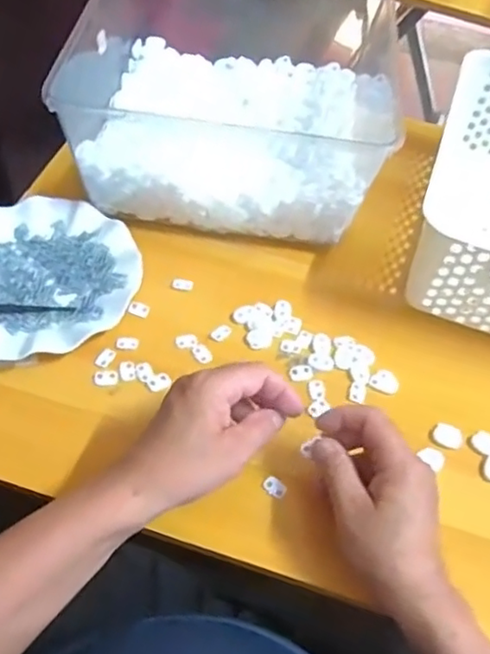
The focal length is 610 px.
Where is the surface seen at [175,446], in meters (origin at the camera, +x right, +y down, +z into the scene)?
(-0.043, 0.074, 0.373)

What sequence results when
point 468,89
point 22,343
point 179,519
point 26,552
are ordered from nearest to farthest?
point 26,552, point 179,519, point 22,343, point 468,89

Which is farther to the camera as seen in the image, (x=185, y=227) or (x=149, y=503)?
(x=185, y=227)

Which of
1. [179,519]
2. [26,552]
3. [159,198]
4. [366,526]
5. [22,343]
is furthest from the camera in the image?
[159,198]

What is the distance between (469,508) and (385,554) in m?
0.121

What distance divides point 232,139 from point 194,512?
0.413 metres

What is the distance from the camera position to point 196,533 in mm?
437

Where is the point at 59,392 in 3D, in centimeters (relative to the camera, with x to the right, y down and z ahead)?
(-15.3, 5.4, 49.7)

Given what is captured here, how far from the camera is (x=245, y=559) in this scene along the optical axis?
17.35 inches

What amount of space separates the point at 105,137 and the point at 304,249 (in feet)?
0.746

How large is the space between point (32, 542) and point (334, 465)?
0.201 metres

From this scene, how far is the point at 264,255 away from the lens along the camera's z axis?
24.15 inches

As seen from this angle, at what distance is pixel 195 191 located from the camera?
0.590 meters

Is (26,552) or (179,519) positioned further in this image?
(179,519)

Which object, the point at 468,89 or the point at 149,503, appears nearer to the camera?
the point at 149,503

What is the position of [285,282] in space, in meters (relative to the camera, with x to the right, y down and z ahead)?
(0.039, -0.042, 0.591)

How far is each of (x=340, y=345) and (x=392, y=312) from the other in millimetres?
79

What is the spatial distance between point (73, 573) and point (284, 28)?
114.9cm

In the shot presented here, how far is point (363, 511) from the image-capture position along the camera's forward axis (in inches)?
15.37

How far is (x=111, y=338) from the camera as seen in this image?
1.734 ft

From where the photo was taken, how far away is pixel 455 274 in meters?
0.527

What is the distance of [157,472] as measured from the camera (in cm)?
36.9

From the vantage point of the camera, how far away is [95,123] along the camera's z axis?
0.626 m
